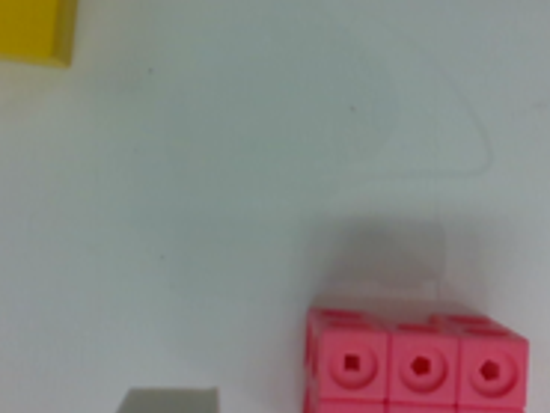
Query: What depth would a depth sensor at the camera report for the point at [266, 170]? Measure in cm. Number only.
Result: 29.2
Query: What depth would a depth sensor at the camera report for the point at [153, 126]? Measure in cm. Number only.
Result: 29.0
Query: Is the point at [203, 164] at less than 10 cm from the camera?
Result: No
